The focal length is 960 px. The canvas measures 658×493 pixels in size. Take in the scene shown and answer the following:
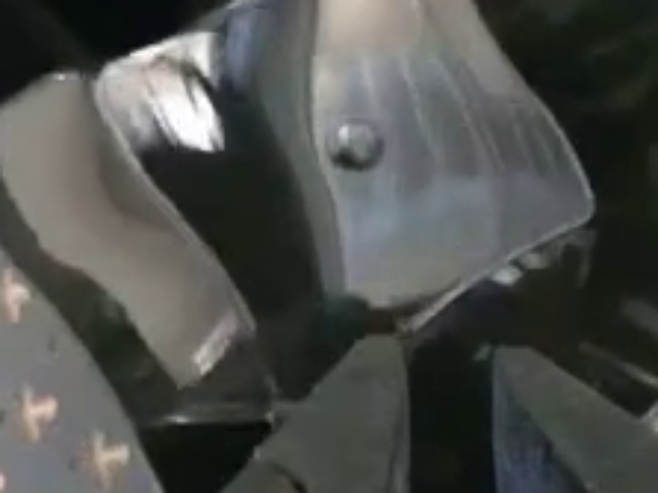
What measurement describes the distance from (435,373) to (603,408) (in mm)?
45

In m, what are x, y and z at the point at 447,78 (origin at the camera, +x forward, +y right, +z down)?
(0.135, 0.017, -0.024)

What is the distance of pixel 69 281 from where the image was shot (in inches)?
5.05

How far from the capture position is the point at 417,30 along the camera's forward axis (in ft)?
0.441

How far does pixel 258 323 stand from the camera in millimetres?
130

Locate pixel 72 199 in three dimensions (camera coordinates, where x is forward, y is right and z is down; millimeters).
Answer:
(128, -34, -6)

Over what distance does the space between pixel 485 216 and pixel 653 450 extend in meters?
0.060

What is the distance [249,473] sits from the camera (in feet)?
0.242

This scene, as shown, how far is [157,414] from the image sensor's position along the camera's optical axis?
129mm

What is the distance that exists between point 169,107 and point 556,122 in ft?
0.180

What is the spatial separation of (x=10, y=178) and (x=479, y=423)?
7.1cm

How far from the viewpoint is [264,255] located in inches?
5.13

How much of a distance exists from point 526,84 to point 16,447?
86 millimetres

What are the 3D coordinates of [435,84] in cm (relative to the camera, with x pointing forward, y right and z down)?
(13.5, 1.5, -2.3)

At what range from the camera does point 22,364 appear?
128mm

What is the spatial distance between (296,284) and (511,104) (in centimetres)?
4.0

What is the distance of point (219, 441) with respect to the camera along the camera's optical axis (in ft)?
0.424

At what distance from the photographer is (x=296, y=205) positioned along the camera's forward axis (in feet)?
0.430
